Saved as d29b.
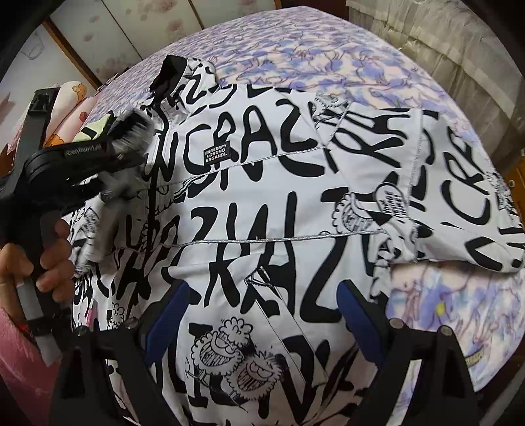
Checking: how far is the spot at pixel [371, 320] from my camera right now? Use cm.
7

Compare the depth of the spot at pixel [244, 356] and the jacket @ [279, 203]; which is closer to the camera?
spot at pixel [244, 356]

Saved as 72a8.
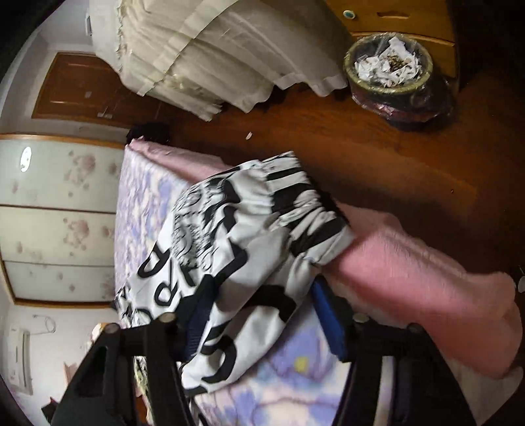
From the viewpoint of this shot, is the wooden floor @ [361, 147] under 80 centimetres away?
Yep.

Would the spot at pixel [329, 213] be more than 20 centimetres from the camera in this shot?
Nope.

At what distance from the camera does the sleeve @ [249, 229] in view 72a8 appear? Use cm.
11

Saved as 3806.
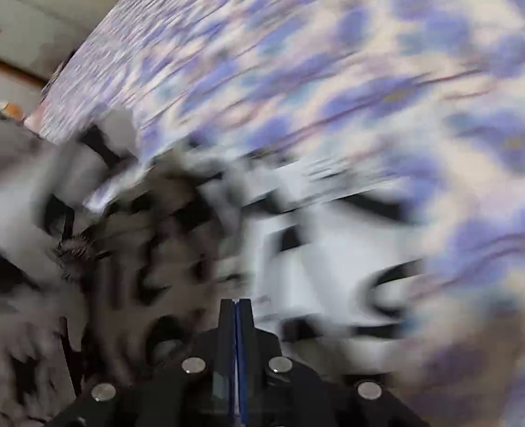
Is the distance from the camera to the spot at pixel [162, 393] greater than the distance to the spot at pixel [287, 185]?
Nope.

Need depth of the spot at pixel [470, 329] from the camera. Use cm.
14

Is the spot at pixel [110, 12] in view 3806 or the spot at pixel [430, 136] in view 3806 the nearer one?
spot at pixel [430, 136] in view 3806

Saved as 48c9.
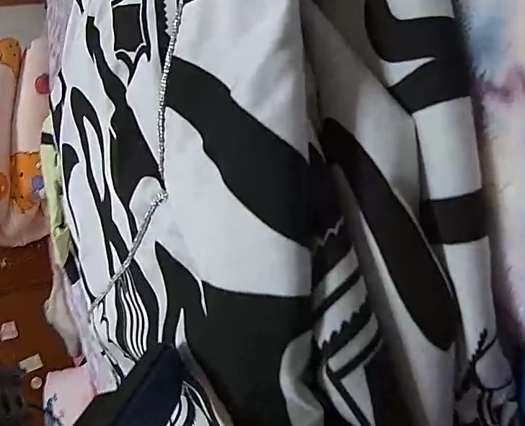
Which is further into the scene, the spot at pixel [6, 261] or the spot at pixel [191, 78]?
spot at pixel [6, 261]

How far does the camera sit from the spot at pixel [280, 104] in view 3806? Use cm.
26

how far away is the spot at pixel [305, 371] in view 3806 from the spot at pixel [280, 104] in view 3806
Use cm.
24

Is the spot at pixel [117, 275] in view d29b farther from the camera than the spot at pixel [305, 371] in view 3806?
Yep.

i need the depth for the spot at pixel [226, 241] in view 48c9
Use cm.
11

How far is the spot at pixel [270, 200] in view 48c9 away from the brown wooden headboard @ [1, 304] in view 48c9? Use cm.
177

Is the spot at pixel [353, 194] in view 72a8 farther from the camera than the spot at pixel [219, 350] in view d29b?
Yep.

